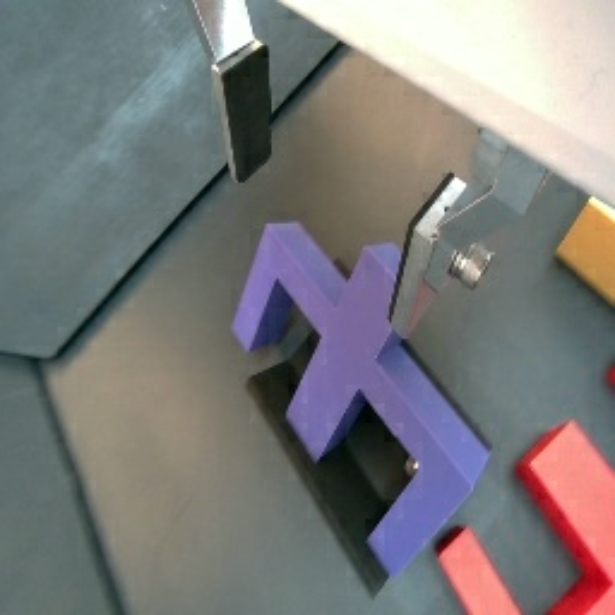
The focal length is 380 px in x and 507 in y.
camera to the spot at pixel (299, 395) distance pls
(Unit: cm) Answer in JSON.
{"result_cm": 23.2}
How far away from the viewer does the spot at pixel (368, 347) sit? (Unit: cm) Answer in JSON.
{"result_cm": 19.5}
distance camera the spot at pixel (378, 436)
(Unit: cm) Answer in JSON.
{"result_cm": 24.8}
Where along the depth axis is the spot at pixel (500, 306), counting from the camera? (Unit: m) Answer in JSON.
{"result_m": 0.259}
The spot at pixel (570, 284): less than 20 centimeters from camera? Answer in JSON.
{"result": false}
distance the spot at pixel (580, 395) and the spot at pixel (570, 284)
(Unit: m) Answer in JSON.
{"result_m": 0.057}
